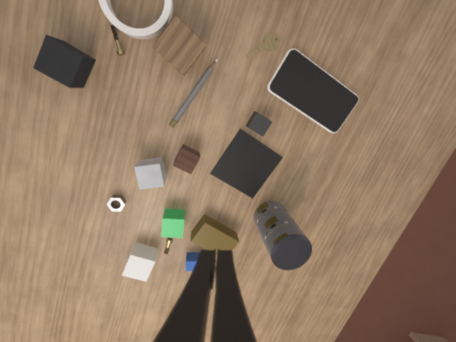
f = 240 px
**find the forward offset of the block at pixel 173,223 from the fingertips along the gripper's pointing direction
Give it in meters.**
0.293 meters

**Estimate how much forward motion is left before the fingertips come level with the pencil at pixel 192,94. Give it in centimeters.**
27.9 centimeters

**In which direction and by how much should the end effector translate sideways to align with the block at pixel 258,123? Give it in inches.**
right by 2.2 inches

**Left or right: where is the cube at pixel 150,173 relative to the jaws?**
left

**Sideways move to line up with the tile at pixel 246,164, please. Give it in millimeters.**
right by 36 millimeters

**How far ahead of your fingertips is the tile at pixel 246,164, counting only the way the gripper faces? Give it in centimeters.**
32.2 centimeters

